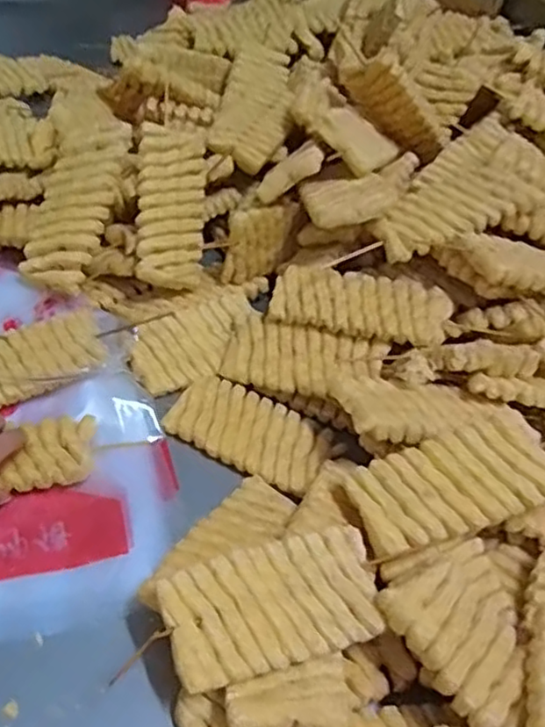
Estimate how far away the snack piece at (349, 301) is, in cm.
63.4
